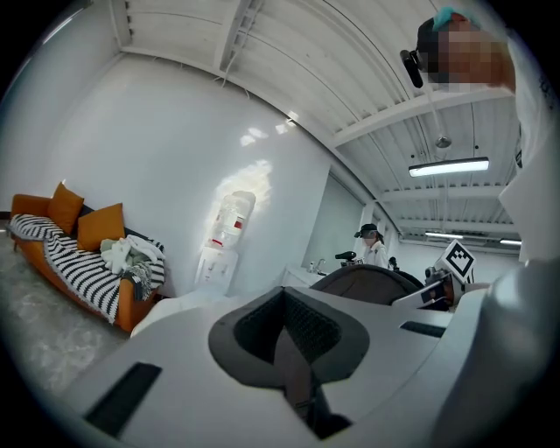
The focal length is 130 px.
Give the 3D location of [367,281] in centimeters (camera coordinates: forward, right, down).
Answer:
(23.4, 18.1, 12.3)

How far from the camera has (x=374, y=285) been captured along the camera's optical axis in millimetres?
222

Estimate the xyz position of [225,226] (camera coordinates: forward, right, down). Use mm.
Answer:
(1051, -468, 30)

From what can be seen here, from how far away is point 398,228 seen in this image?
371.3 centimetres

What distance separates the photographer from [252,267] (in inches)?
57.01

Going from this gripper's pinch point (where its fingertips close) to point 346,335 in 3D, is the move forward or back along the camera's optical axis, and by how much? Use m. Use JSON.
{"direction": "back", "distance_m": 0.070}

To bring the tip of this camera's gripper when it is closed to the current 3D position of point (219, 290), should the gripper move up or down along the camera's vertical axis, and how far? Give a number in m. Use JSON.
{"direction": "down", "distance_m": 0.528}

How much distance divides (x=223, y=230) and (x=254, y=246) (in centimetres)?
48.6

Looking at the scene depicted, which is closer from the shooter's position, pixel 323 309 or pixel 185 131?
pixel 323 309

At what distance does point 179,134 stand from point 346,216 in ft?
9.587

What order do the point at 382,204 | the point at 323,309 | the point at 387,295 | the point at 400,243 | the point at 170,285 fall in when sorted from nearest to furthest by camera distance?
the point at 323,309
the point at 387,295
the point at 170,285
the point at 382,204
the point at 400,243

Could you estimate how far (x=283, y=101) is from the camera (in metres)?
1.371

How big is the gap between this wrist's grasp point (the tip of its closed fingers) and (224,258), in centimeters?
105.5

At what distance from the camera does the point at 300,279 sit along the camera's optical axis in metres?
1.390

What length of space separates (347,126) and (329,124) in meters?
0.267

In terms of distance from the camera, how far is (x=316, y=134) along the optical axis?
5.452 feet

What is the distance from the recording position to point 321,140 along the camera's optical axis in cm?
174.7

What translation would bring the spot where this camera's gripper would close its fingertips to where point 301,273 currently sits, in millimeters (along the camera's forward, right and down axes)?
(1435, 237, 570)

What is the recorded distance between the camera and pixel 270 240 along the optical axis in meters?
1.547

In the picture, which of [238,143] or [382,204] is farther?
[382,204]

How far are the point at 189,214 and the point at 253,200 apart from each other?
0.674 meters

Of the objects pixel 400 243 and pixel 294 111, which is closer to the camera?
pixel 294 111

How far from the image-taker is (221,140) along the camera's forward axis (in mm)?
1228

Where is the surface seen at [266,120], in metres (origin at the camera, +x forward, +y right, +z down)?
(1.456, -0.194, -1.331)

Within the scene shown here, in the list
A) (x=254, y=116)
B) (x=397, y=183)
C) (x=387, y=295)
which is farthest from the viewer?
(x=397, y=183)

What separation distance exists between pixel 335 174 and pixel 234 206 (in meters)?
1.974

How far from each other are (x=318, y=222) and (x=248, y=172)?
1333 mm
